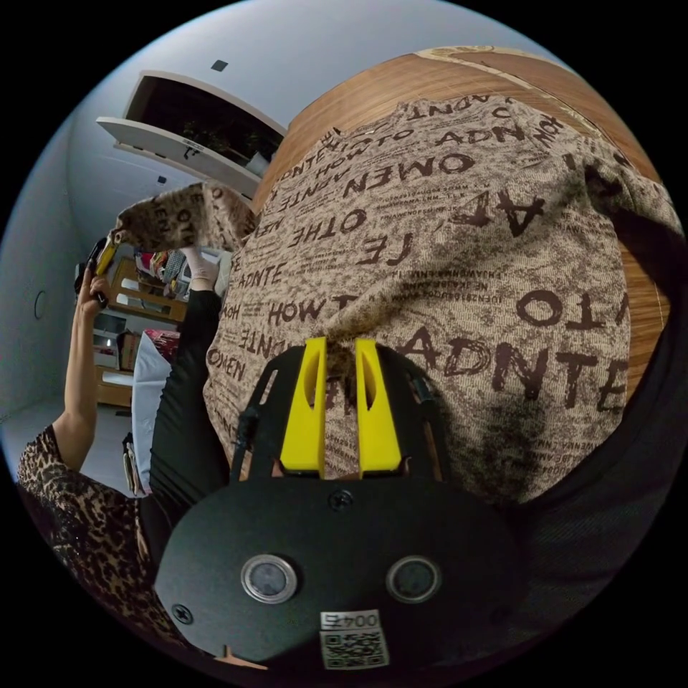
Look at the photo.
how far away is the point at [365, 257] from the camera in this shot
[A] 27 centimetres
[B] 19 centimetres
B
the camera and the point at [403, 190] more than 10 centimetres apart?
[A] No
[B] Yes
B
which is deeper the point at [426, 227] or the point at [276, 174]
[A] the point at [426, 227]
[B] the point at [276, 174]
B
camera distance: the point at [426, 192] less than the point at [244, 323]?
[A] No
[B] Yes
B
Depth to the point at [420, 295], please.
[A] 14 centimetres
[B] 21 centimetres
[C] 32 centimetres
A
